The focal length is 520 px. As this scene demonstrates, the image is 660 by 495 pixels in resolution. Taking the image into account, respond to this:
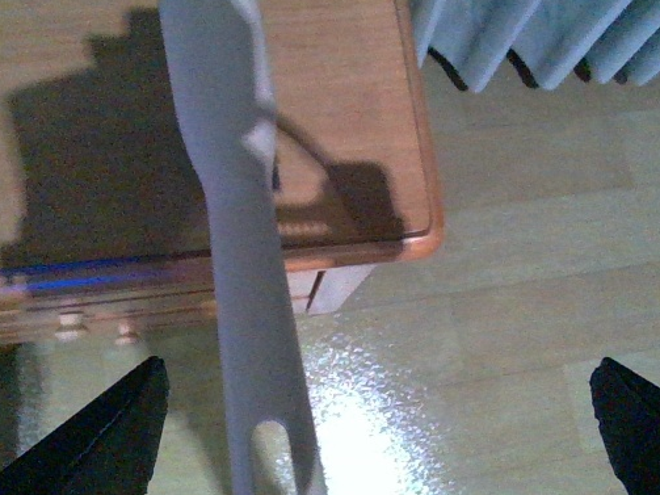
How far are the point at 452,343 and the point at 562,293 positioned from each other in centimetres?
18.9

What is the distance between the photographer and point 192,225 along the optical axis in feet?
0.78

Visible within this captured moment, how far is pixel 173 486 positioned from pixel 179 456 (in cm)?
3.8

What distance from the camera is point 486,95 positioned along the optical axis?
0.89m

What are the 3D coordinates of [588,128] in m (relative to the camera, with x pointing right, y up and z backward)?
(0.435, 0.201, -0.878)

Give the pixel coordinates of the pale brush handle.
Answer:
[242, 268]

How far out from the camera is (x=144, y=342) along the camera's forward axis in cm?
70.2

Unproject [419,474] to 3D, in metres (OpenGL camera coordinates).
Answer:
(0.120, -0.305, -0.690)

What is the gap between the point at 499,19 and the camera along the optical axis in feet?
2.24

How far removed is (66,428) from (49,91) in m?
0.22

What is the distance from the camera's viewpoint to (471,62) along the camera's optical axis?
78.7 cm

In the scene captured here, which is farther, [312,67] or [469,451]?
[469,451]

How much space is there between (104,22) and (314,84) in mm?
109

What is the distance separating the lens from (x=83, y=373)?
2.274ft

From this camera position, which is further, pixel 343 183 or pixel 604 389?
pixel 343 183

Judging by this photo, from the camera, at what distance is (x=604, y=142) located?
86.9 cm

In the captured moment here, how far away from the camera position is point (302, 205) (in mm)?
243

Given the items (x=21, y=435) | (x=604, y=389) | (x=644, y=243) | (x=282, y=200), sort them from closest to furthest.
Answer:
(x=604, y=389) < (x=282, y=200) < (x=21, y=435) < (x=644, y=243)
